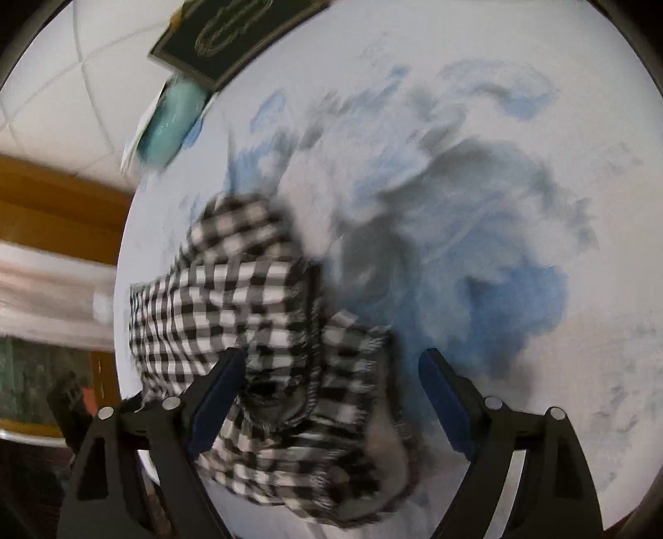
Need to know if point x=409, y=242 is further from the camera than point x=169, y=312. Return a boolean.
false
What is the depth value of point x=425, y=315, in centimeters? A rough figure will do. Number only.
12
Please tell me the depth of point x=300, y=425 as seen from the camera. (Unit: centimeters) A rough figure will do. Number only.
13
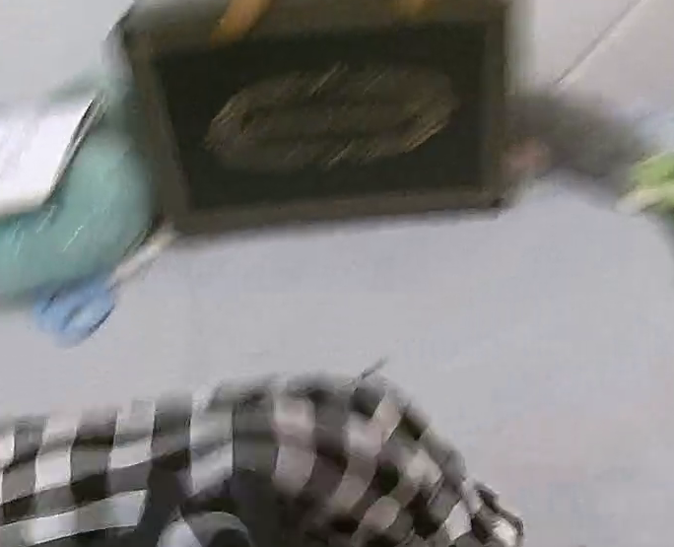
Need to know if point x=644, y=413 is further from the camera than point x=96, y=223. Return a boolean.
false
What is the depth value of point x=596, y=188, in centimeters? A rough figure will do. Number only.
50
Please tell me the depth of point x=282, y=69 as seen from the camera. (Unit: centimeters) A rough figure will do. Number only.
41
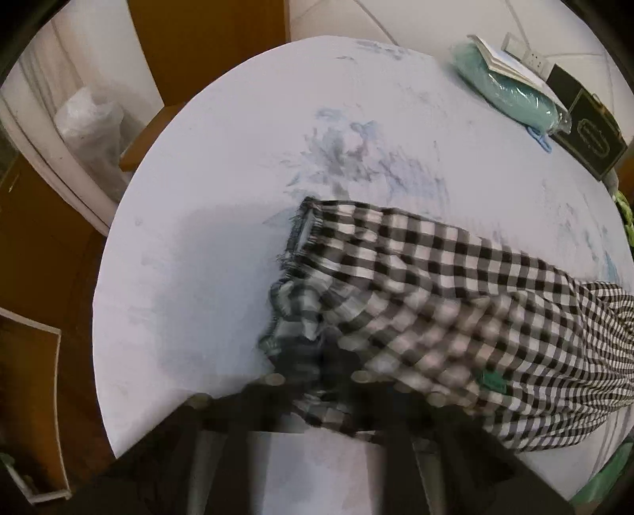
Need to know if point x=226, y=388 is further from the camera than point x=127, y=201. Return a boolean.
false
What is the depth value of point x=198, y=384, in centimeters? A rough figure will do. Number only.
14
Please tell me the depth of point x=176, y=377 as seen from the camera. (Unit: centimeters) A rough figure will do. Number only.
14
